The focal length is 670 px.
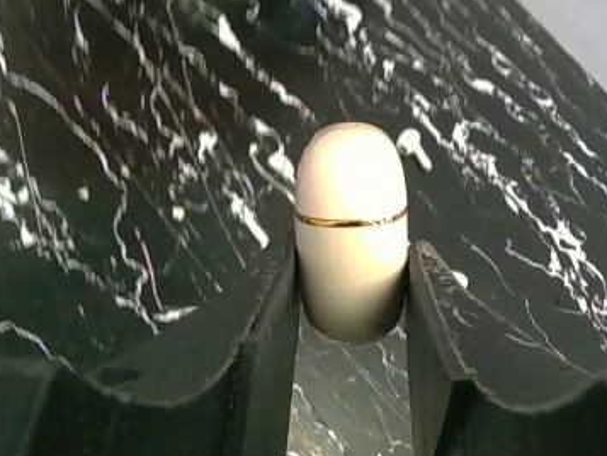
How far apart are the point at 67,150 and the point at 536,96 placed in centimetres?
43.1

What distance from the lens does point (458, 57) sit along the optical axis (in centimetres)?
57.6

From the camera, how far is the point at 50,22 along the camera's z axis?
39.2 cm

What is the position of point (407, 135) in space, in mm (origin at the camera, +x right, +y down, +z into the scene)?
(77, -69, 484)

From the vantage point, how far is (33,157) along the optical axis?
34.3 centimetres

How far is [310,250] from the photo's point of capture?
129mm

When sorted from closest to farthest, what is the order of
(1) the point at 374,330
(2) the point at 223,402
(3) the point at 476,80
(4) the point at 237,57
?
(2) the point at 223,402 → (1) the point at 374,330 → (4) the point at 237,57 → (3) the point at 476,80

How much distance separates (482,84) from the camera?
0.569 m

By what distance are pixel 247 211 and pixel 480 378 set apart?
1.041ft

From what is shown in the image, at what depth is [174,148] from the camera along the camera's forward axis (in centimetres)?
38.4

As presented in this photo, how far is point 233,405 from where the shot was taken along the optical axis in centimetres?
7.3

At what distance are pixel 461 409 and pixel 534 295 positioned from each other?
422 millimetres

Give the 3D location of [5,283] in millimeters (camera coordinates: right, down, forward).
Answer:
(-131, 24, 307)

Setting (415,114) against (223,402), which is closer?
(223,402)

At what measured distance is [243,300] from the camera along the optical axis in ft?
0.346

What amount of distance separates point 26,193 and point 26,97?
60 mm

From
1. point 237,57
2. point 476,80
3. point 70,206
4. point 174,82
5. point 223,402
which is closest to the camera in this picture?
point 223,402

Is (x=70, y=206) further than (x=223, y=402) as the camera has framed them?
Yes

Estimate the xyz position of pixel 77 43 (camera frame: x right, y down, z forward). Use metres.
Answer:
(-0.133, -0.109, 0.393)

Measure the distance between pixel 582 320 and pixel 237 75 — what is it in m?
0.297

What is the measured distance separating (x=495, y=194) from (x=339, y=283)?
0.395m

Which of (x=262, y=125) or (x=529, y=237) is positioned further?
(x=529, y=237)

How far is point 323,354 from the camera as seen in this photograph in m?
0.359
